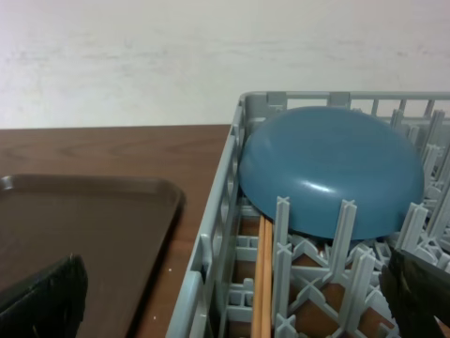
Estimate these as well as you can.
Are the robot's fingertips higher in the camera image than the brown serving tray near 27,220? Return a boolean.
false
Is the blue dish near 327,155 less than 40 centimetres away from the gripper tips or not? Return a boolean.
true
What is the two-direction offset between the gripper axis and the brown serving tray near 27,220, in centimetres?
25.4 centimetres to the left, then 14.5 centimetres down
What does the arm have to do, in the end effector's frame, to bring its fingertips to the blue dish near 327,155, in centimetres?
9.3 centimetres to the right, then 3.9 centimetres down, then 20.0 centimetres forward
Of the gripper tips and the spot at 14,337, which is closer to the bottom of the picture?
the spot at 14,337
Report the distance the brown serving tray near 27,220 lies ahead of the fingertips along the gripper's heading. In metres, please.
around 0.243 metres
